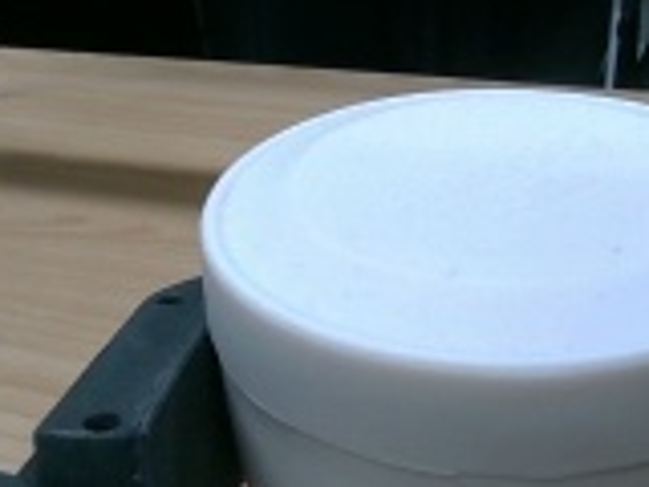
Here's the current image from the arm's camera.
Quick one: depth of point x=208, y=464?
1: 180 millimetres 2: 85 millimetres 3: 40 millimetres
2
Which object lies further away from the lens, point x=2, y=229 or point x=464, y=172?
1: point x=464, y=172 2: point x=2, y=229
2
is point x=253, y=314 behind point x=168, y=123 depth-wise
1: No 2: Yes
1
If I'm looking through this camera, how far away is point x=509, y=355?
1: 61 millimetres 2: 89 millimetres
1
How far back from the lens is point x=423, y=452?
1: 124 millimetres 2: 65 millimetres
2
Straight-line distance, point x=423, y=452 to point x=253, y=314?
17 millimetres.
